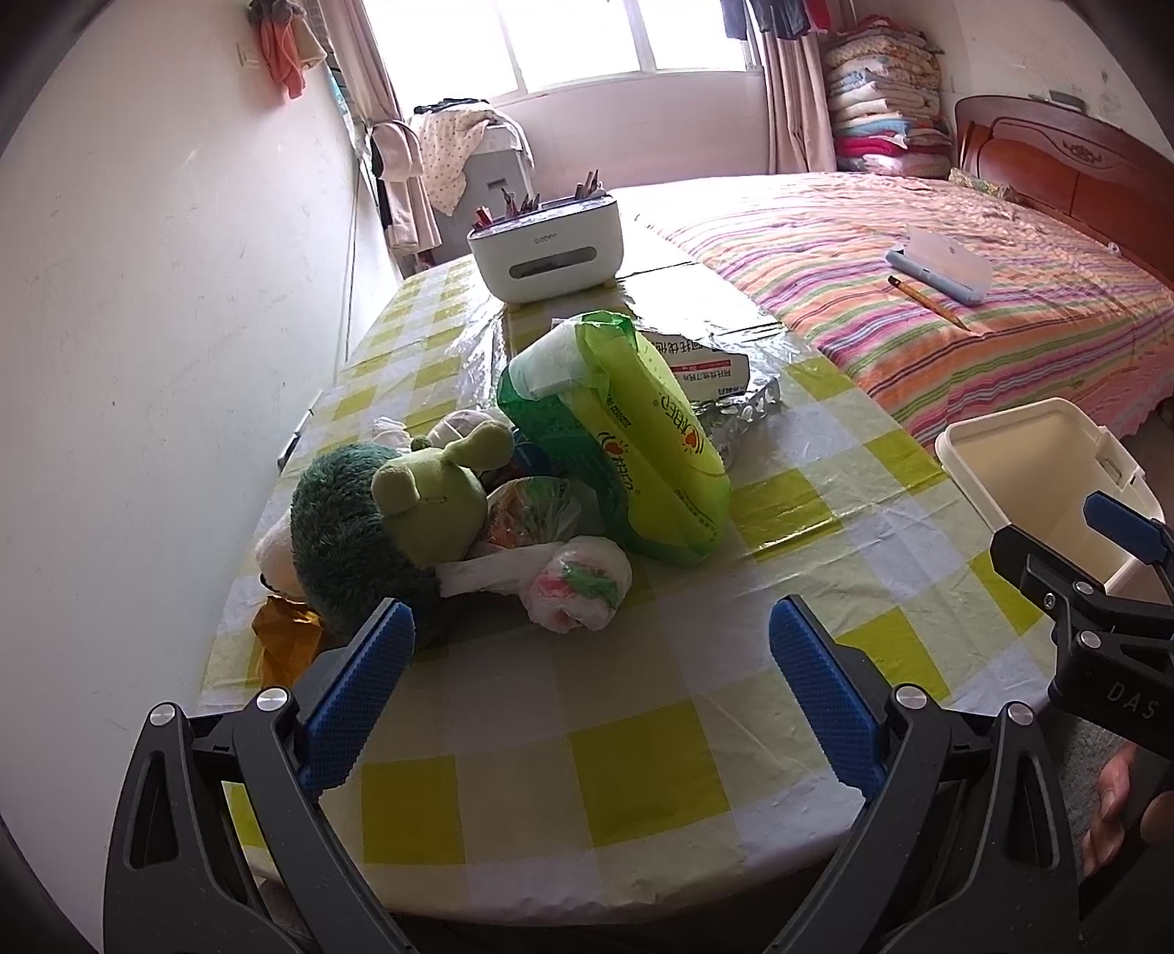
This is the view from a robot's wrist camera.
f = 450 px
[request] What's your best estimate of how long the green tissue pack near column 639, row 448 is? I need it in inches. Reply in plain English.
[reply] In real life, the green tissue pack near column 639, row 448 is about 5.2 inches long.
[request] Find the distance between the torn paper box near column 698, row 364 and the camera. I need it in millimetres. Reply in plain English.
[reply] In camera coordinates, the torn paper box near column 698, row 364 has a depth of 280 millimetres.
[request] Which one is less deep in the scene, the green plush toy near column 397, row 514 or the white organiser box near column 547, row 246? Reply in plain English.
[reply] Of the green plush toy near column 397, row 514 and the white organiser box near column 547, row 246, nearest the camera position is the green plush toy.
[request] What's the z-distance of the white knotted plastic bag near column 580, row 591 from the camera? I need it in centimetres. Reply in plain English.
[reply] The range from the camera to the white knotted plastic bag near column 580, row 591 is 17.7 centimetres.
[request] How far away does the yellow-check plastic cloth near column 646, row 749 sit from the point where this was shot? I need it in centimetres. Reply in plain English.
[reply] The yellow-check plastic cloth near column 646, row 749 is at a depth of 16.7 centimetres.
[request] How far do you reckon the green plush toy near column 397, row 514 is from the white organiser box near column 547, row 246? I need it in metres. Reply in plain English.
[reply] The green plush toy near column 397, row 514 and the white organiser box near column 547, row 246 are 0.448 metres apart.
